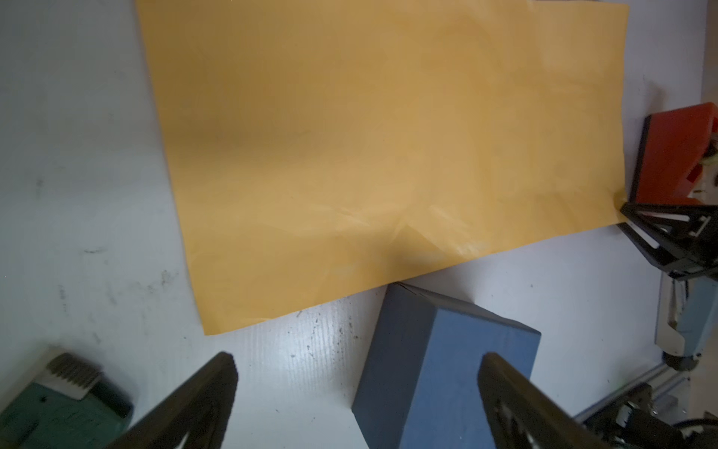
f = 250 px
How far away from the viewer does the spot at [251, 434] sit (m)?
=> 0.218 meters.
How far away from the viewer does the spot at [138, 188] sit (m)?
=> 0.177 meters.
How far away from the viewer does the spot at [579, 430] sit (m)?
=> 0.060 meters.
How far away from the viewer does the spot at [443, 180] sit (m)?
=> 0.272 meters.
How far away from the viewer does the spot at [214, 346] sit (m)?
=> 0.199 meters.
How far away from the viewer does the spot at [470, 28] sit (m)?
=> 0.274 meters.
